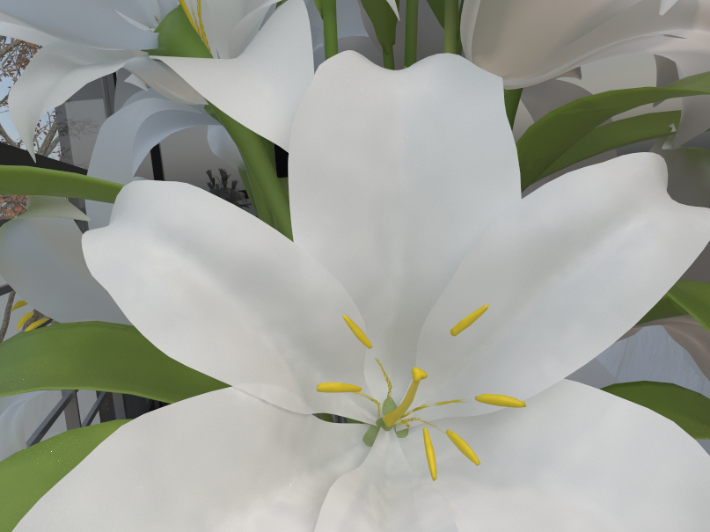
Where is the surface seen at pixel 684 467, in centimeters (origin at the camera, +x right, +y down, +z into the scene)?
(9, 6, 21)

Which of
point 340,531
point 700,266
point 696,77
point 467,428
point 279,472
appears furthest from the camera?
point 700,266

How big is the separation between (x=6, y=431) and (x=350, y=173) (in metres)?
0.29

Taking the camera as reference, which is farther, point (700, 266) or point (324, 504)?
point (700, 266)

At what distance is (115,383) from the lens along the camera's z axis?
0.29 metres

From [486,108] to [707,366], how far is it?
0.31 metres

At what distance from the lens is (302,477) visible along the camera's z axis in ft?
0.81

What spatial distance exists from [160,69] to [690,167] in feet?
0.86

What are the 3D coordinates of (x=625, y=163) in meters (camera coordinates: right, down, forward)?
(0.08, -0.03, 0.22)

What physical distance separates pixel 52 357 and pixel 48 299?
0.06 meters

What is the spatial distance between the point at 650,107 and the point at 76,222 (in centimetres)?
300

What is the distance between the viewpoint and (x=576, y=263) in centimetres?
22

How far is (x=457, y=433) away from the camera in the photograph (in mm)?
263

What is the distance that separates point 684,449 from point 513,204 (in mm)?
84

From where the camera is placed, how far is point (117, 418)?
13.6 feet

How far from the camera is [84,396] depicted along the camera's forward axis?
247 cm

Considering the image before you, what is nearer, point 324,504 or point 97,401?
point 324,504

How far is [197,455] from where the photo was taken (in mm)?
209

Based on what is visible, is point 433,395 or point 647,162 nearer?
point 647,162

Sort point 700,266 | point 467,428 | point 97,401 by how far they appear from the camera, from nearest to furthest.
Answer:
1. point 467,428
2. point 700,266
3. point 97,401

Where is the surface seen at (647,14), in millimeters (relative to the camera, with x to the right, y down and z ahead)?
(97, -83, 256)

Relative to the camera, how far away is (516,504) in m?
0.22

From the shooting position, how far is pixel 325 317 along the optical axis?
234mm
